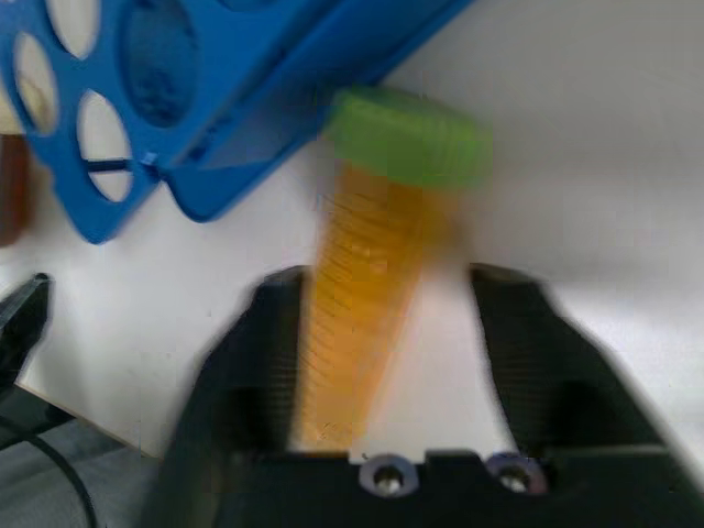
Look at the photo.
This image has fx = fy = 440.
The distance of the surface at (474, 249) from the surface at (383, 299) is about 1.0 inches.
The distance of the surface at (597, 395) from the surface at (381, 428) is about 3.0 inches.
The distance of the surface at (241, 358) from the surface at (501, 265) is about 2.4 inches.
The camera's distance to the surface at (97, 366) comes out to 8.9 inches.
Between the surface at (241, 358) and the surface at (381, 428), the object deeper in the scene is the surface at (381, 428).
